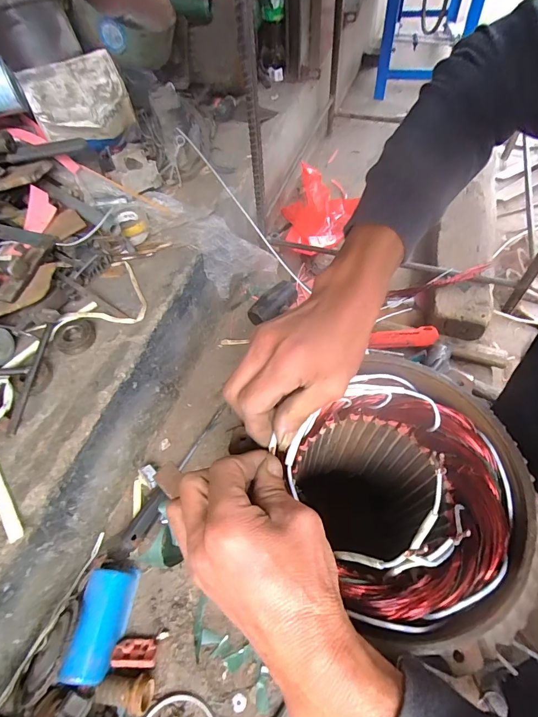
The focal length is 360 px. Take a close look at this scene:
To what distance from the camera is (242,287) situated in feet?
2.597

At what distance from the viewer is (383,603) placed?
241 mm

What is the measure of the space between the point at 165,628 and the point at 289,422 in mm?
384

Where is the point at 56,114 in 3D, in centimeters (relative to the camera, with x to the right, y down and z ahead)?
(-34.1, -39.0, 59.5)

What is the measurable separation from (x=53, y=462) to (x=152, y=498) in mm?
174

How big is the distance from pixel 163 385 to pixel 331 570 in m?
0.436

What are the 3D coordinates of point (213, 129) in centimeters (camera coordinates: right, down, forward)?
(-12.5, -51.2, 82.4)

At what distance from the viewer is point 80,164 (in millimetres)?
641

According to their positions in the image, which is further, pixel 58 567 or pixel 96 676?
pixel 58 567

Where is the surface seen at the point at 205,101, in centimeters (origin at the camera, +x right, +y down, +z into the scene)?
(-15.5, -62.9, 90.4)

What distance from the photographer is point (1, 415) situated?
1.395 feet

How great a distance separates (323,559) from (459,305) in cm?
58.5

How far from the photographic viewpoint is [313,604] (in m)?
0.193

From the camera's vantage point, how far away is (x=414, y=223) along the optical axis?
301 mm

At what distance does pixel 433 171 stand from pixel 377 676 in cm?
32.9

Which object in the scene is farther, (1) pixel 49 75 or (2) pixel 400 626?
(1) pixel 49 75

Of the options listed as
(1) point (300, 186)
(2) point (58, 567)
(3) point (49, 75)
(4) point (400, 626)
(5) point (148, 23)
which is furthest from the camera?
(1) point (300, 186)

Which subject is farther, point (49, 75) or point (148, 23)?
point (148, 23)

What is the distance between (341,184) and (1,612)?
1128mm

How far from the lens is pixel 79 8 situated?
27.18 inches

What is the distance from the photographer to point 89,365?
19.39 inches

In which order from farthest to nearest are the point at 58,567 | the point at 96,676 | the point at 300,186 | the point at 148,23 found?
the point at 300,186 > the point at 148,23 > the point at 58,567 > the point at 96,676

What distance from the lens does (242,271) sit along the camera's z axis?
695 mm
